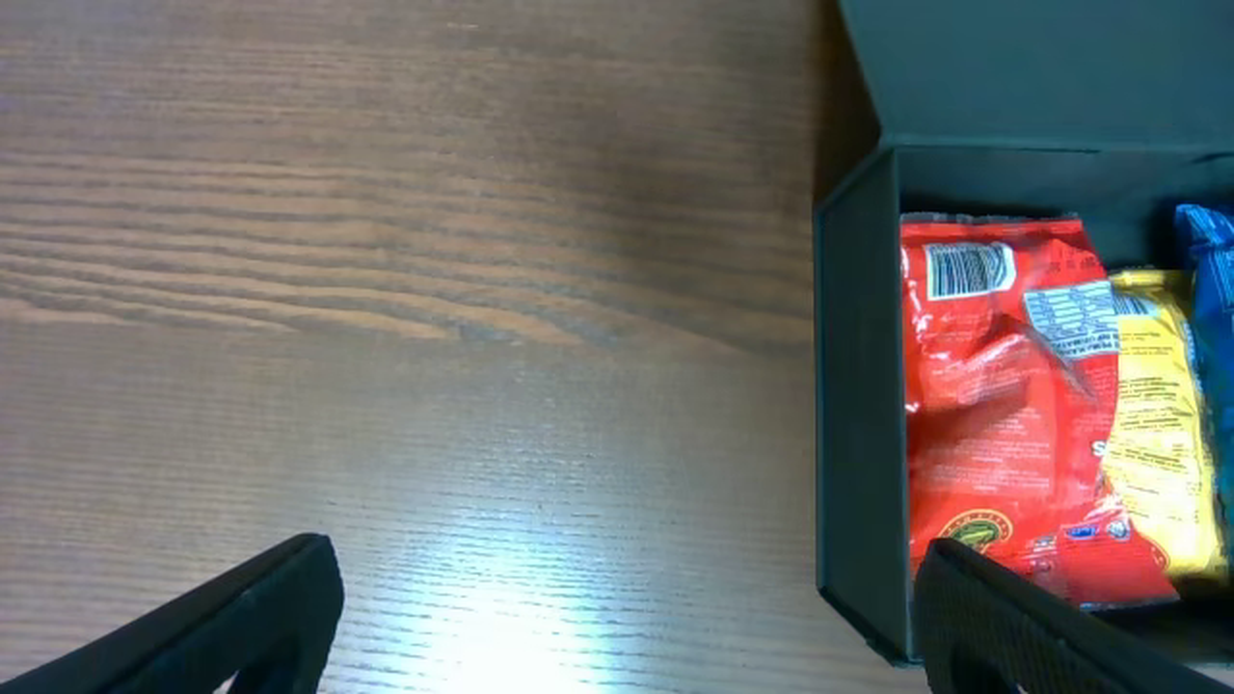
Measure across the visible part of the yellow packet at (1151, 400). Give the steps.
True size ≈ 12.6 cm
Edge pixels: (1138, 271), (1169, 574)
Apparent size = sqrt((1169 - 1138)^2 + (574 - 271)^2) = 305 px
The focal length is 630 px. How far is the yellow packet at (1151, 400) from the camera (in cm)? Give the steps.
Distance from the camera = focal length * true size / apparent size = 630 * 12.6 / 305 = 26.0 cm
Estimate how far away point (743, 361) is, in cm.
29.4
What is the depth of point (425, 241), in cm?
29.7
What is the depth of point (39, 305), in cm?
29.2
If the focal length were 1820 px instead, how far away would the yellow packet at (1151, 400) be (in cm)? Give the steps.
Distance from the camera = focal length * true size / apparent size = 1820 * 12.6 / 305 = 75.2 cm
